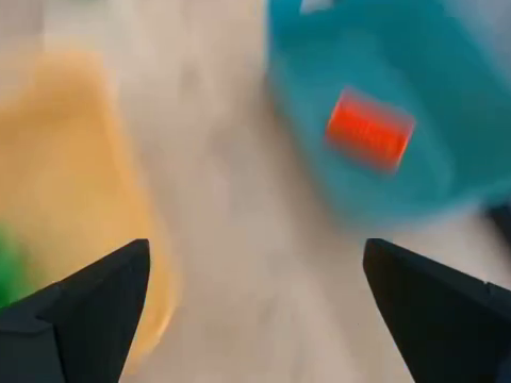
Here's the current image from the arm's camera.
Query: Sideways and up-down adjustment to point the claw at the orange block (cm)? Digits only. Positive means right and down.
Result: +10.8, -0.6
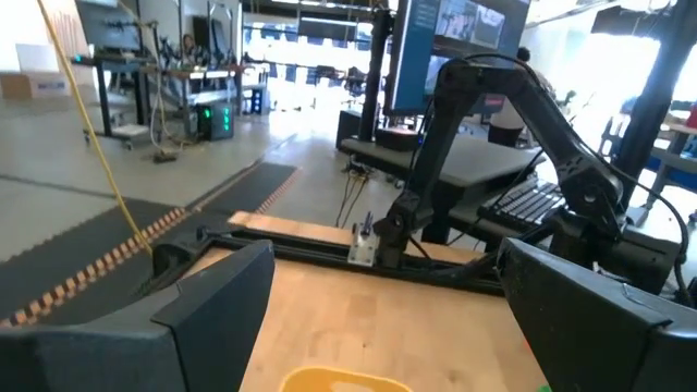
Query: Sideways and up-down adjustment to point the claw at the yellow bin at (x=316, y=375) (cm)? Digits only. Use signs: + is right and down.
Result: -4.8, +24.8
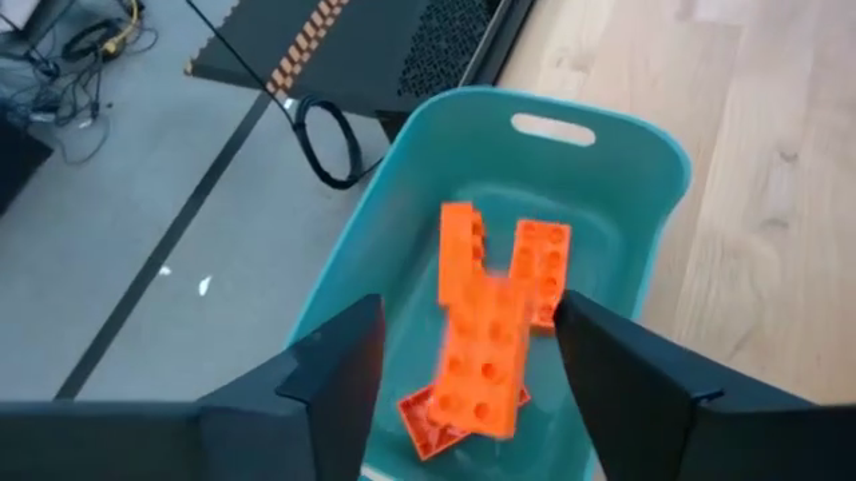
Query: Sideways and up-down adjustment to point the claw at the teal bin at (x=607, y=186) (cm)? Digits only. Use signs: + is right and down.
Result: +9.1, -0.2
